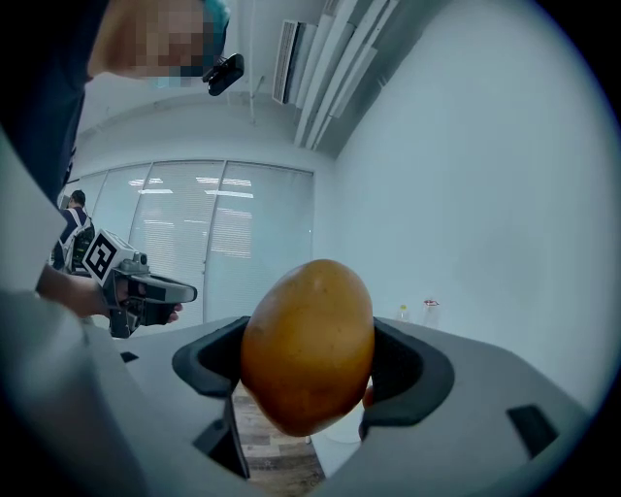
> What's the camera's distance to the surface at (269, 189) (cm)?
Approx. 163.5 cm.
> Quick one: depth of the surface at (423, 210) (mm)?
Approx. 631 mm.
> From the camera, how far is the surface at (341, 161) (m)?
Approx. 1.716 m.
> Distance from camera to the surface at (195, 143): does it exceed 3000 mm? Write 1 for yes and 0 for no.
0
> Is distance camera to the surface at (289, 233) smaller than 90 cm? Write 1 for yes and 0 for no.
0
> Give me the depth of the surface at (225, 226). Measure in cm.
Approx. 145.4 cm.
